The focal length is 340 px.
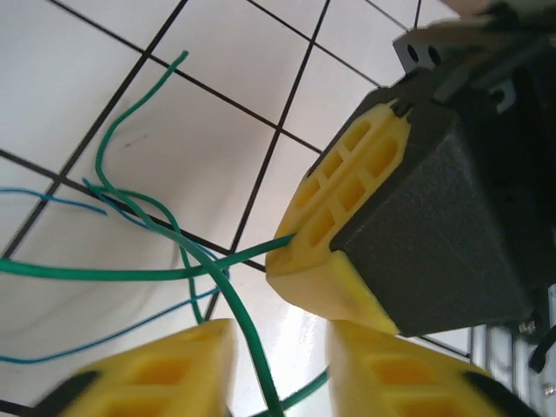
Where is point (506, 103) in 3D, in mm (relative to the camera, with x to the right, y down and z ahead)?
(47, -22, 69)

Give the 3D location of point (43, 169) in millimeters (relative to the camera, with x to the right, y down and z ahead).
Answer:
(-121, -21, 176)

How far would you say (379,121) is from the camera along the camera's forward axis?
9.2cm

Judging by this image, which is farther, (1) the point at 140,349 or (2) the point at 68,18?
(2) the point at 68,18

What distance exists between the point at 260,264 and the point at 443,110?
0.511ft

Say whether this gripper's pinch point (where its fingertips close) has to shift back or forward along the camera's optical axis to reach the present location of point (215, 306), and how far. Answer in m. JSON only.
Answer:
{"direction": "forward", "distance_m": 0.098}

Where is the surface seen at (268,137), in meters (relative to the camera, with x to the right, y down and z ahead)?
(-0.005, -0.051, 0.242)

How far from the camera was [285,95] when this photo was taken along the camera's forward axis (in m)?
0.260

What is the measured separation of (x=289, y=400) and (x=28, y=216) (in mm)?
162

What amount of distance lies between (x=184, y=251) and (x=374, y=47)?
10.51 inches

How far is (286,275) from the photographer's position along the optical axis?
9.8 cm

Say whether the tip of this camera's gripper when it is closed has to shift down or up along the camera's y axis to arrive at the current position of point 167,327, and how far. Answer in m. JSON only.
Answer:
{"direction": "down", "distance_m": 0.027}

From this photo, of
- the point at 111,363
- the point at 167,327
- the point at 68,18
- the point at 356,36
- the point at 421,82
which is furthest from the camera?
the point at 356,36

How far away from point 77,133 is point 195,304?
4.51 inches

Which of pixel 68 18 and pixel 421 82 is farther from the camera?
pixel 68 18

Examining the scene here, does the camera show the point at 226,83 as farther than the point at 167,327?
Yes

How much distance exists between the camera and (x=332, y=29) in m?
0.308

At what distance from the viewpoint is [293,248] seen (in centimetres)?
10.1

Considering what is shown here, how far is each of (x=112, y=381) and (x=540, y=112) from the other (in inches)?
3.85

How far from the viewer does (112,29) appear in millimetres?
217

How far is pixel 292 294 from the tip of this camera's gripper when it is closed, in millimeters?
15

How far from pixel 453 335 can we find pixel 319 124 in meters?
0.189

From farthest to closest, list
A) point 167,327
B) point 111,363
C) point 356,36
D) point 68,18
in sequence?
point 356,36 → point 68,18 → point 167,327 → point 111,363

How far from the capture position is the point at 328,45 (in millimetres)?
299

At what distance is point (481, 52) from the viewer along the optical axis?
2.89 inches

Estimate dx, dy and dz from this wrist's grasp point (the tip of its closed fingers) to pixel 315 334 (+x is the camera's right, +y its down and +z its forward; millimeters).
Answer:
(23, 42, 118)

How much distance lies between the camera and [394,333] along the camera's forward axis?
0.295ft
